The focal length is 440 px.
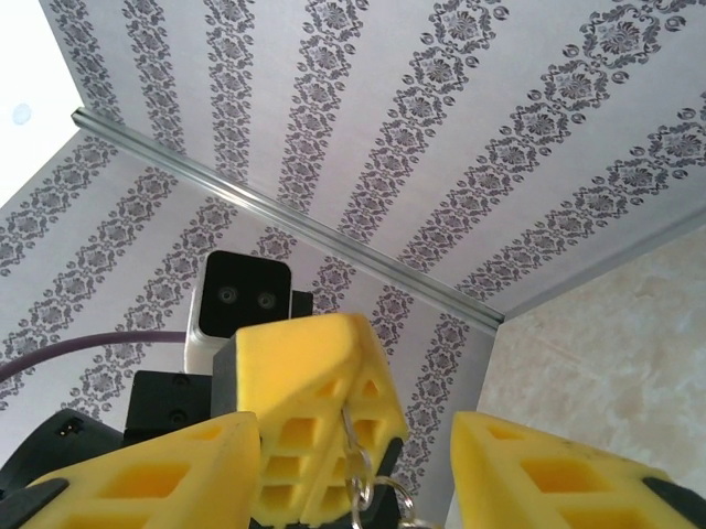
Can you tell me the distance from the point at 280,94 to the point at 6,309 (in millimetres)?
580

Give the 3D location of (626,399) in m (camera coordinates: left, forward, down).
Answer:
(-0.295, 0.465, 0.141)

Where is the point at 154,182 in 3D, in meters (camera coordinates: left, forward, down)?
(0.397, 0.864, -0.174)

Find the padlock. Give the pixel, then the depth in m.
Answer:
[354,470], 0.120 m

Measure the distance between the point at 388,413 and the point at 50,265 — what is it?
840 mm

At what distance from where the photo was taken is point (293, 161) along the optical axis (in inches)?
29.66

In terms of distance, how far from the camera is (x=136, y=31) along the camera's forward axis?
641mm

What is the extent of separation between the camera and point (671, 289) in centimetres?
47.7

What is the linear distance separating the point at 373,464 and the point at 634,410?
1.439ft

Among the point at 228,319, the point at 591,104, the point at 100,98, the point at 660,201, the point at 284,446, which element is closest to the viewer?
the point at 284,446

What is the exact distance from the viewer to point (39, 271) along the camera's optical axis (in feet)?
2.463

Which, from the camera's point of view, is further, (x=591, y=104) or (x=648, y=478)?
(x=591, y=104)

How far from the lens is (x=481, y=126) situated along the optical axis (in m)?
0.542

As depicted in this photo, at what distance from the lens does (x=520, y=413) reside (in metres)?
0.646

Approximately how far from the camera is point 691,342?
42.1 cm

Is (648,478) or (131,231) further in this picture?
(131,231)

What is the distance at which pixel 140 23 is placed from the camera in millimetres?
623

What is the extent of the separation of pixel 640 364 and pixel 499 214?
0.284m
